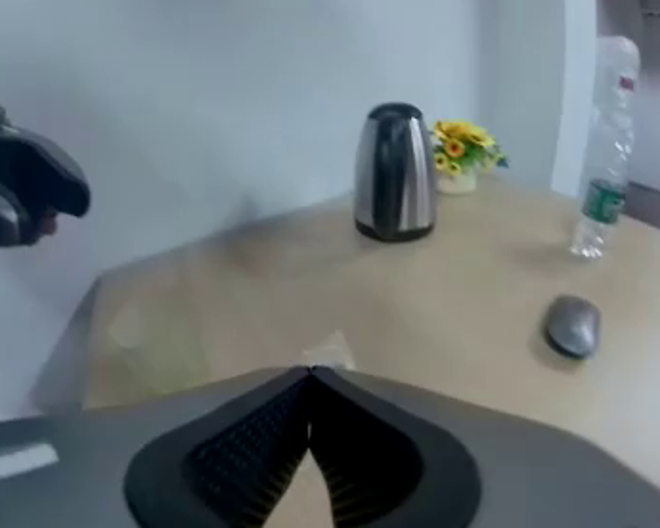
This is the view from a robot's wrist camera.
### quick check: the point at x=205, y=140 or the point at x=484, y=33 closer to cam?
The point at x=205, y=140.

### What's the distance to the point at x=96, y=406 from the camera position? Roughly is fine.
Approximately 25 cm.

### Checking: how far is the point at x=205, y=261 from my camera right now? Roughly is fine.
Approximately 49 cm.

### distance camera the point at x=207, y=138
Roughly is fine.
Approximately 48 cm.

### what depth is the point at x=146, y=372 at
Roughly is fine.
Approximately 29 cm.

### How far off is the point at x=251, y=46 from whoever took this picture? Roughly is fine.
Approximately 44 cm.

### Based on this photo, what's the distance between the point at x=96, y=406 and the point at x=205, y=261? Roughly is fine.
Approximately 29 cm.

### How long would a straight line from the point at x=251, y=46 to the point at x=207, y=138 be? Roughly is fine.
Approximately 20 cm.

